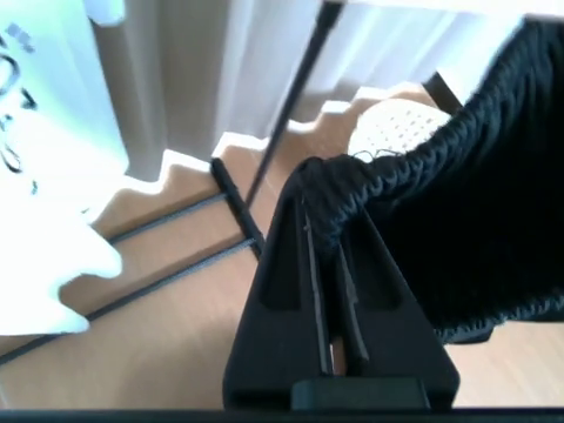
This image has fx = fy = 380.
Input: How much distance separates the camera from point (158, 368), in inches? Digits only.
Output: 37.1
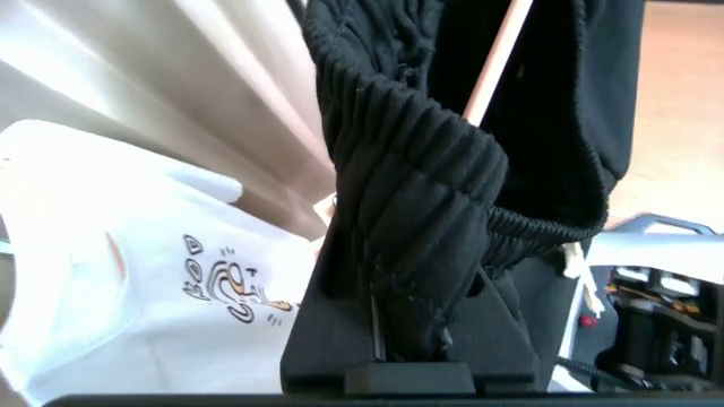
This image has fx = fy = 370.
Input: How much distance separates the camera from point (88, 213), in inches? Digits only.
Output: 14.8
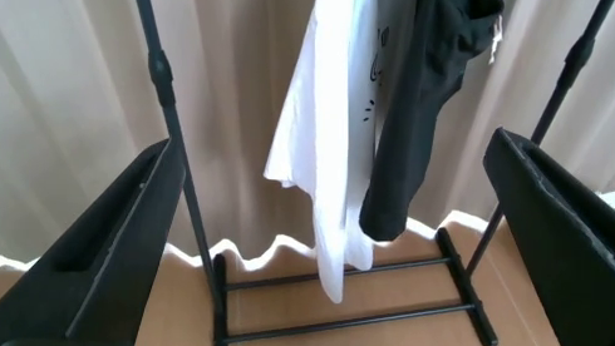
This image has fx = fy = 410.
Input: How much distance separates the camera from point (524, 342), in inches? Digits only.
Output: 44.6
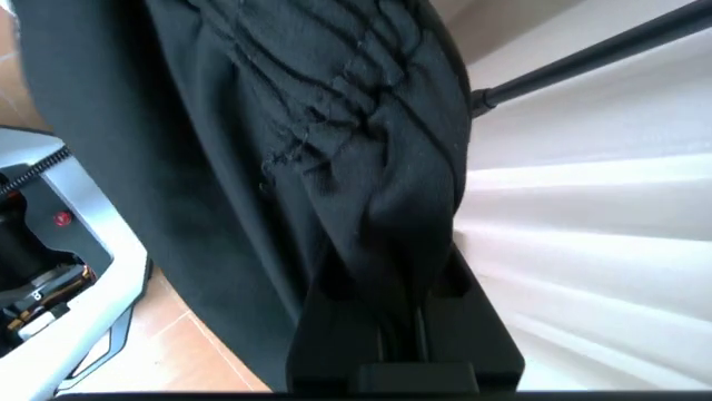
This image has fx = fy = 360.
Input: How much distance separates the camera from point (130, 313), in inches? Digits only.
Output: 30.4
